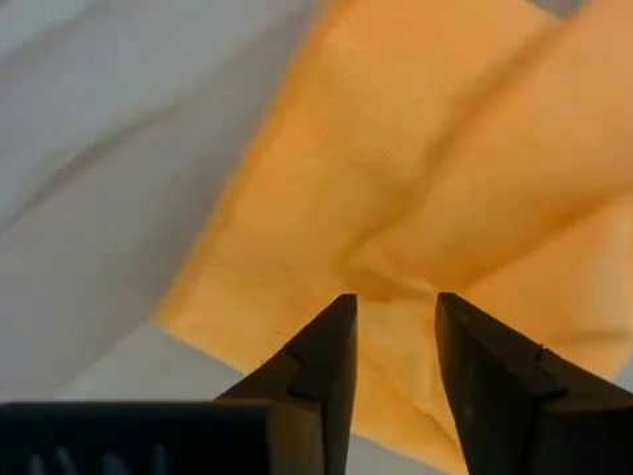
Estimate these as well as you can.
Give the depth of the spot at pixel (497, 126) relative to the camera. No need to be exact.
6 inches or so.
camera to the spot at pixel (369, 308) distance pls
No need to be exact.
It's roughly 6 inches from the lens.
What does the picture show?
A black gripper is held over a wrinkled orange cloth lying on a pale grey-white surface.
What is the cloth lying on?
The orange cloth is on a pale grey-white surface.
